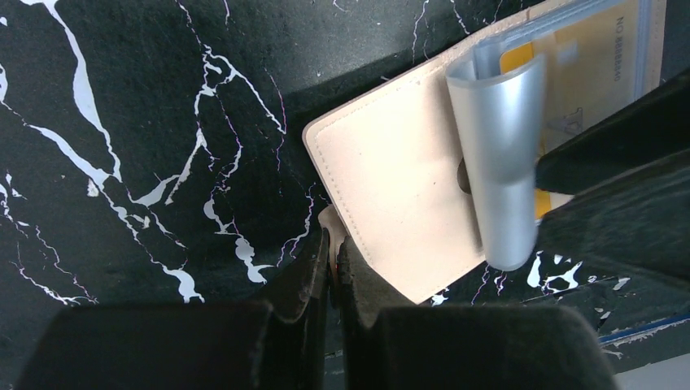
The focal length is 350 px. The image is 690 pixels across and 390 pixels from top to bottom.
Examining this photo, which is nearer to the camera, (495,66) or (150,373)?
(150,373)

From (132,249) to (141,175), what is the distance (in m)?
0.038

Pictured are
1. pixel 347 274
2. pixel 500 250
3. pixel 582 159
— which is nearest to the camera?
pixel 347 274

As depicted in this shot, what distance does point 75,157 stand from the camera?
0.131 metres

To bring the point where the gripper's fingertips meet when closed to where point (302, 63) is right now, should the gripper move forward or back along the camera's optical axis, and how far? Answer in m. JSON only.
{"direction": "back", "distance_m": 0.019}

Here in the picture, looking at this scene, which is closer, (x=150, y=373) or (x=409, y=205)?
(x=150, y=373)

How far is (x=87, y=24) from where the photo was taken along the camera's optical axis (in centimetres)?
11.2

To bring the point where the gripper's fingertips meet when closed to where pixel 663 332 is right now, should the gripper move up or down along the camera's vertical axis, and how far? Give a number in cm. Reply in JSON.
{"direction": "down", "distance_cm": 9.1}

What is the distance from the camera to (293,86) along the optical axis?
5.28 inches

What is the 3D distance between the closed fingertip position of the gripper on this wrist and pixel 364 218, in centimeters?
1.9

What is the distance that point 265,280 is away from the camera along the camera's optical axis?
17.8 centimetres

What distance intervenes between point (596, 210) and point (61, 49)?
0.169 meters

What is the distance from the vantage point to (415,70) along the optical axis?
0.138 meters

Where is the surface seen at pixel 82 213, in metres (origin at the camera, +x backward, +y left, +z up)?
(-0.142, 0.105, -0.006)

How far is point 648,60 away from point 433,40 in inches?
3.81

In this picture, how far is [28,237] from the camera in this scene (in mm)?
143

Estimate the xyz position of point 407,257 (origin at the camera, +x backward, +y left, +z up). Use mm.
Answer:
(-168, -33, -28)

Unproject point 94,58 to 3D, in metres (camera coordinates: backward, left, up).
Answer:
(-0.117, 0.082, 0.047)

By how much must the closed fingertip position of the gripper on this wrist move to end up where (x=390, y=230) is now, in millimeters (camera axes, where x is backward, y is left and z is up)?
(-13, -26, 3)

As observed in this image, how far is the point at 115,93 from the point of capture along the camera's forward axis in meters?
0.123

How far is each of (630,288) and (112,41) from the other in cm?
33.4

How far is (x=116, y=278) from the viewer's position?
161 millimetres

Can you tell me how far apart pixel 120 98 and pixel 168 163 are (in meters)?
0.028

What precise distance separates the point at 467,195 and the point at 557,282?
113 millimetres

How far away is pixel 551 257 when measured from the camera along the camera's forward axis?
0.212 meters

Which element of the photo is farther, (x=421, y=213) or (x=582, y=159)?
(x=421, y=213)

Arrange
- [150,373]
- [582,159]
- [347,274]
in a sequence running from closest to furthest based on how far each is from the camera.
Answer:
[150,373], [347,274], [582,159]
